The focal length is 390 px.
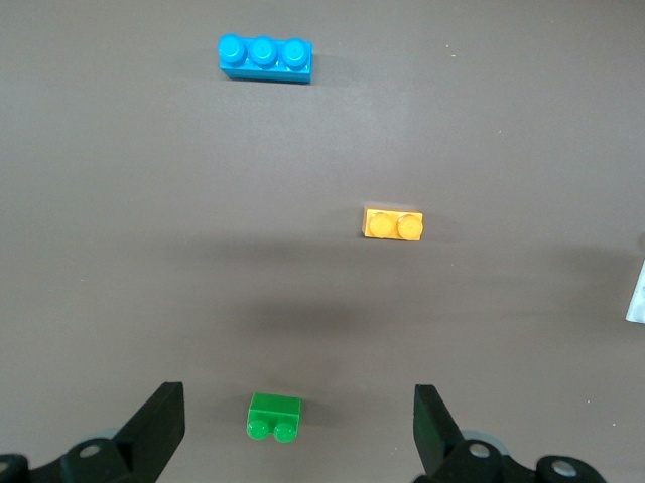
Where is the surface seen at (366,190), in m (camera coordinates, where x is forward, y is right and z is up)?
(0.463, 0.048, 0.065)

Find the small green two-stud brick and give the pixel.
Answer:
(273,417)

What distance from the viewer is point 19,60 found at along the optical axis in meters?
0.424

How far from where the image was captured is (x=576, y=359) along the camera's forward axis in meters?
0.513

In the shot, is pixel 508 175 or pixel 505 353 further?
pixel 505 353

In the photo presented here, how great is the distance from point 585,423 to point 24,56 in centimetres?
82.8

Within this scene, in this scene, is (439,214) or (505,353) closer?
(439,214)

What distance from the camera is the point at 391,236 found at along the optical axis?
0.435 meters

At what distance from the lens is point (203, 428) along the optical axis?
517 mm

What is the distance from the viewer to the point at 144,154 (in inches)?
17.62

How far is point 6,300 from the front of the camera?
0.476 meters

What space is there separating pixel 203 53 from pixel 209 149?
103 millimetres

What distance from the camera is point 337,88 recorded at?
0.440m

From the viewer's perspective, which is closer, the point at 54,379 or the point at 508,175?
the point at 508,175

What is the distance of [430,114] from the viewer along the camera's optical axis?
448 millimetres

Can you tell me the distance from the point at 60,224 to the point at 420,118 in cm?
44.1

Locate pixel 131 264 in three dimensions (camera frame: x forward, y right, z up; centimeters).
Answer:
(47.2, -23.6, -2.2)

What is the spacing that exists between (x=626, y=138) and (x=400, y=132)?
0.270 m
